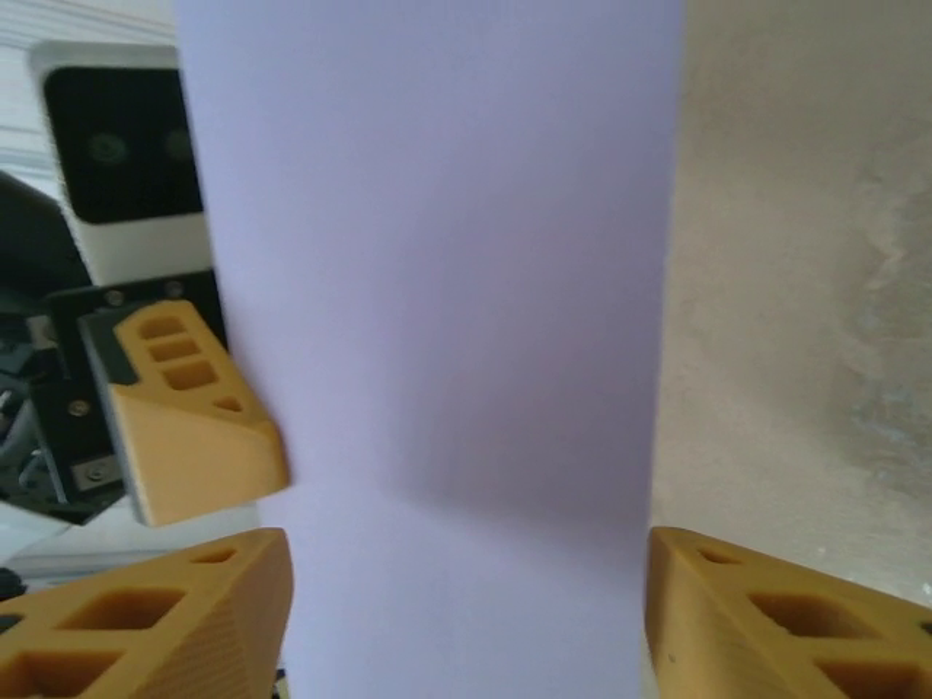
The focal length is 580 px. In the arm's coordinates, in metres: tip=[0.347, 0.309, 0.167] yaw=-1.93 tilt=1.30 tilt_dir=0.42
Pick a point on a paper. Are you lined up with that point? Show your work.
Paper: pixel (434, 559)
Spot straight below the gripper: (497, 552)
Offset right in the image ~ -0.015 m
Offset up in the image ~ -0.002 m
Image right, in the arm's axes = (cos(yaw), sin(yaw)) = (cos(-1.93), sin(-1.93)) = (-0.352, -0.936)
Image up, in the arm's axes = (-sin(yaw), cos(yaw)) = (0.936, -0.352)
Move = offset right * image right + offset up * image up = -0.015 * (-0.352, -0.936) + (-0.002) * (0.936, -0.352) = (0.003, 0.015) m
Goal = tip + move = (0.347, 0.309) + (0.003, 0.015) = (0.350, 0.324) m
Length of the move = sqrt(0.003**2 + 0.015**2) = 0.015 m
Lined up (within 0.02 m)? 0.015 < 0.02, so yes
